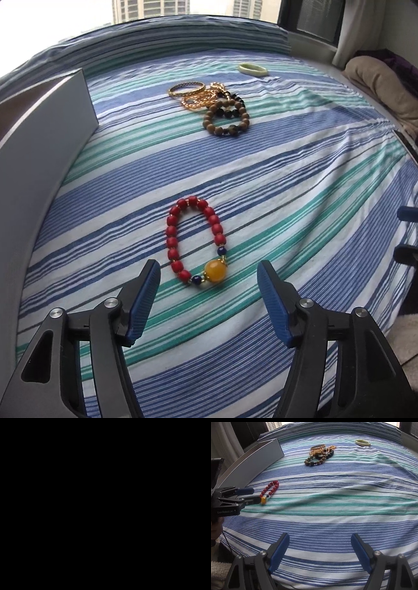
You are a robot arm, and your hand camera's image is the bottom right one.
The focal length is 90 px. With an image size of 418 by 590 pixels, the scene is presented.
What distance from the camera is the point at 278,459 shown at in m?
0.366

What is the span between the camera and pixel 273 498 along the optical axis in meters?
0.229

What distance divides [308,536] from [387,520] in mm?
151

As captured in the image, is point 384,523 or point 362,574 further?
point 384,523

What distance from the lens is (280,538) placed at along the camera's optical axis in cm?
9.9

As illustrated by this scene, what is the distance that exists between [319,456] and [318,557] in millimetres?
299

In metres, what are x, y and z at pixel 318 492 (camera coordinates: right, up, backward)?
(0.009, 0.029, -0.203)

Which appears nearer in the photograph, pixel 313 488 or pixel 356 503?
pixel 356 503

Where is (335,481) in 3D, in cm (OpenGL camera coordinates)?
(4.9, 5.8, -21.5)

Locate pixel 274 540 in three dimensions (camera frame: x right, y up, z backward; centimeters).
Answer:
(-8.0, -6.8, -16.3)

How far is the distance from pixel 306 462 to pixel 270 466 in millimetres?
192

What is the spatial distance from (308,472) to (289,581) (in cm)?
26.8

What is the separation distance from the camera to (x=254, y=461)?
29.0 centimetres

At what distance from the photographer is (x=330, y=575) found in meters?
0.110

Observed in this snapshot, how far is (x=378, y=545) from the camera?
0.118m

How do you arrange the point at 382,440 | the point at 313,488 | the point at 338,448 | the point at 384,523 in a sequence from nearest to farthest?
the point at 384,523 → the point at 313,488 → the point at 338,448 → the point at 382,440

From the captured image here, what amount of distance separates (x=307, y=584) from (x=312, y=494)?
0.175 metres

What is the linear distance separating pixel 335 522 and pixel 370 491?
107mm

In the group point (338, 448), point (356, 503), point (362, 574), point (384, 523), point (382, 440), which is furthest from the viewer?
point (382, 440)

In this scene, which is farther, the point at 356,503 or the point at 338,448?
the point at 338,448

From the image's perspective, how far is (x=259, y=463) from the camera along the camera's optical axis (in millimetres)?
314

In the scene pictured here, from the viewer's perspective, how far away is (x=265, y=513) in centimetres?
20.5

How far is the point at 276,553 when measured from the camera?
7.6 cm
